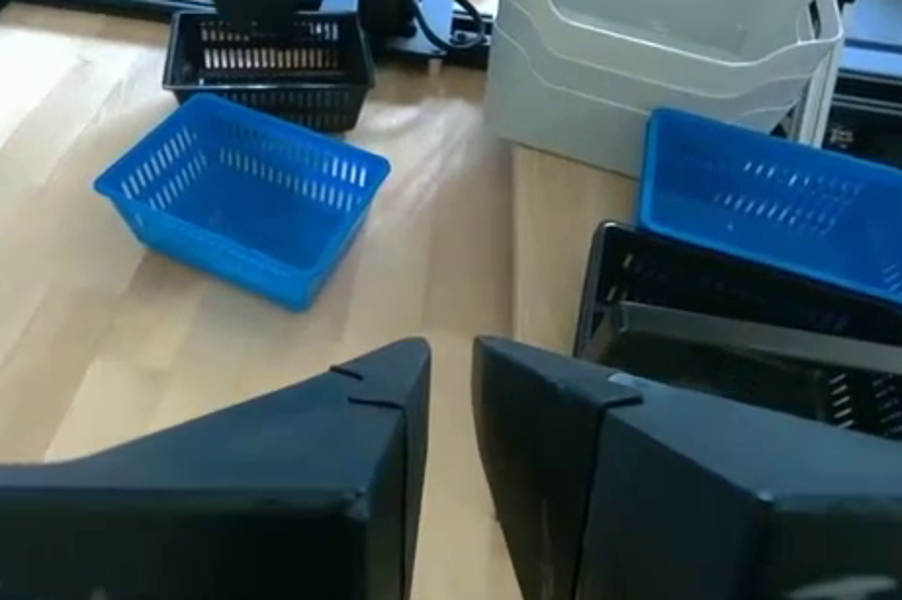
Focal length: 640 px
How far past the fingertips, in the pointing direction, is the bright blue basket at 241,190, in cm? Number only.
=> 38.1
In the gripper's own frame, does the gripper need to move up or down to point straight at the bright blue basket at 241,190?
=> down
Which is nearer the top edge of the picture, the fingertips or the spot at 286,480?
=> the fingertips
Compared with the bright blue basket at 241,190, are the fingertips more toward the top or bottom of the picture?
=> bottom
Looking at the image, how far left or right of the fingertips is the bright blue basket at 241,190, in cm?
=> 12.9 left
